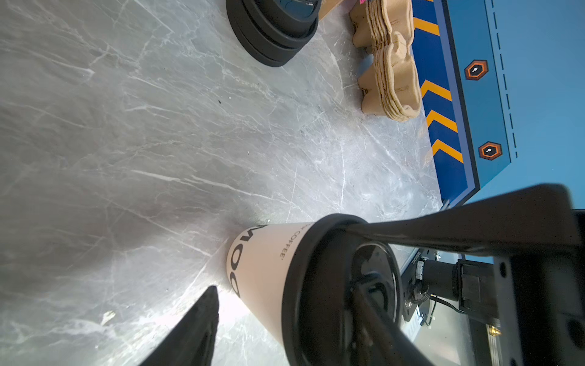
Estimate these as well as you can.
<question>Estimate the camera's range to the spot at pixel (188, 57). Measure in centimeters. Number only.</question>
<answer>18.0</answer>
<question>Can you tell how far the spot at pixel (513, 128) is from the camera in centimeters? Number only.</question>
<answer>50.7</answer>
<question>The spot at pixel (139, 218) or the spot at pixel (389, 218), farther from camera?</question>
<answer>spot at pixel (389, 218)</answer>
<question>I'd like the distance from the camera to the spot at pixel (298, 90). Measure in centimeters. Number only.</question>
<answer>26.2</answer>
<question>What's the distance from my viewpoint to the spot at pixel (195, 310) in centimeters? Number only.</question>
<answer>7.7</answer>
